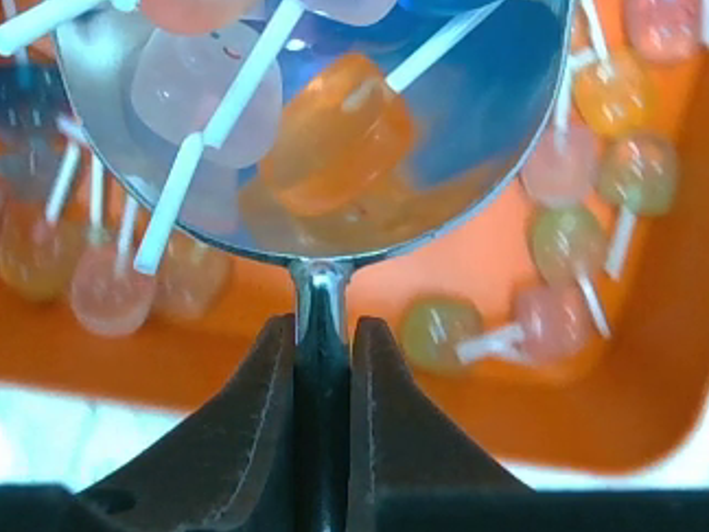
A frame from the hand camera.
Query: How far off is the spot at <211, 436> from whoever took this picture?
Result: approx. 0.094 metres
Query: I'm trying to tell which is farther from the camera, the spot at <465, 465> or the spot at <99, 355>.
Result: the spot at <99, 355>
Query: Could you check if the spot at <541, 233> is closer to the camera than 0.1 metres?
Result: no
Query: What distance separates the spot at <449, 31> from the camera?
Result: approx. 0.104 metres
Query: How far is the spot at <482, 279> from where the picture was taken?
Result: approx. 0.242 metres
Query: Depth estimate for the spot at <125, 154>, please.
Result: approx. 0.111 metres
